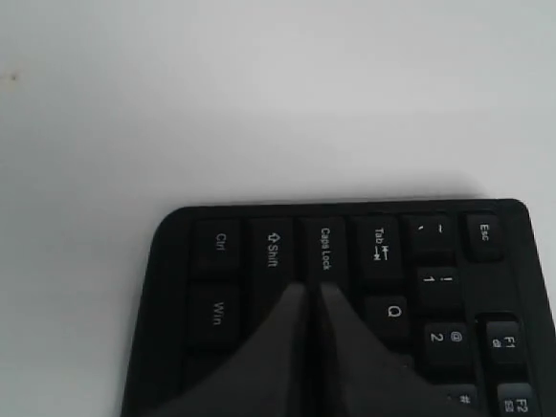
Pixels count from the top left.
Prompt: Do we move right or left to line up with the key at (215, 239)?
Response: Hmm, left.

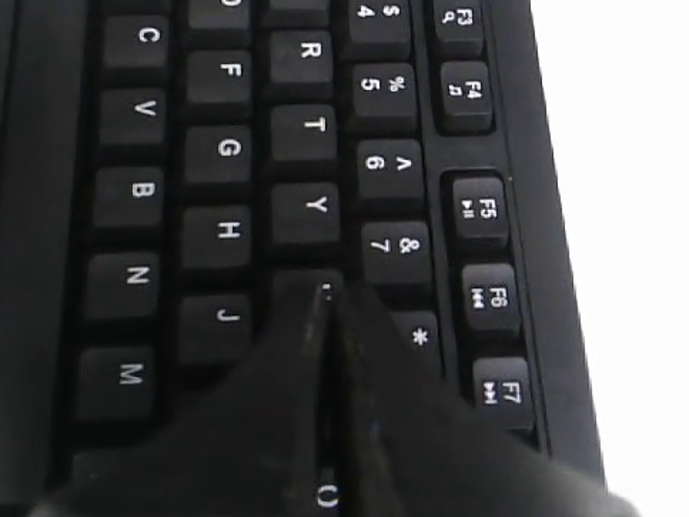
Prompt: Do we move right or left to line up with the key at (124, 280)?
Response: Hmm, left.

